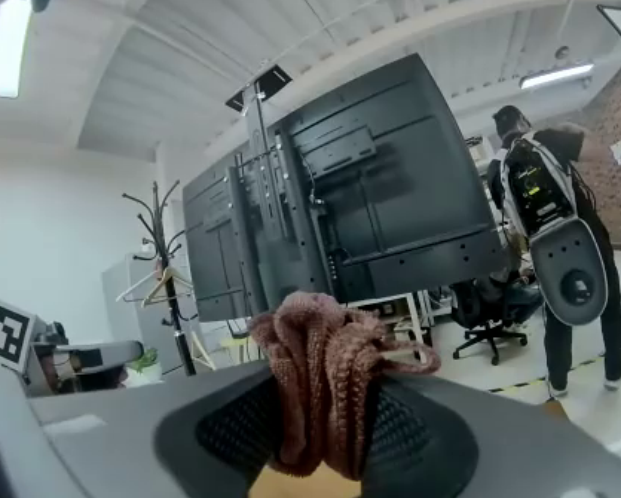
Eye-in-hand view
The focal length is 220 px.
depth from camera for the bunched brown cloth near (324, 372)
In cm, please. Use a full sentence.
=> The estimated depth of the bunched brown cloth near (324, 372) from the camera is 8.7 centimeters.
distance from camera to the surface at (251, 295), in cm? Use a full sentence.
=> The surface at (251, 295) is at a depth of 62.7 centimeters.
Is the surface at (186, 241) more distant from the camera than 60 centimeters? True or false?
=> True
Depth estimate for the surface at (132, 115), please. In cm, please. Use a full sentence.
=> The surface at (132, 115) appears at a camera distance of 166.7 centimeters.
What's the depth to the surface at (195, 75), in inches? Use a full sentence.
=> Relative to the camera, the surface at (195, 75) sits at a depth of 59.6 inches.
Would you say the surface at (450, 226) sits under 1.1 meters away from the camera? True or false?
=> True
